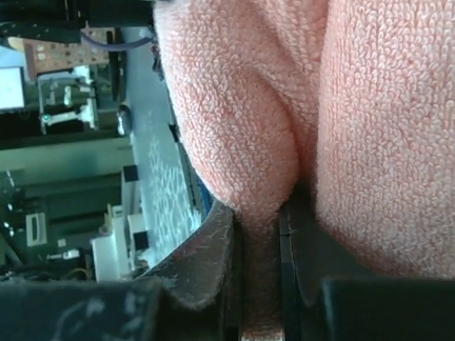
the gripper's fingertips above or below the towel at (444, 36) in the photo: below
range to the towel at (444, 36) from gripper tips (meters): 0.080
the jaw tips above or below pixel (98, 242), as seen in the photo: above
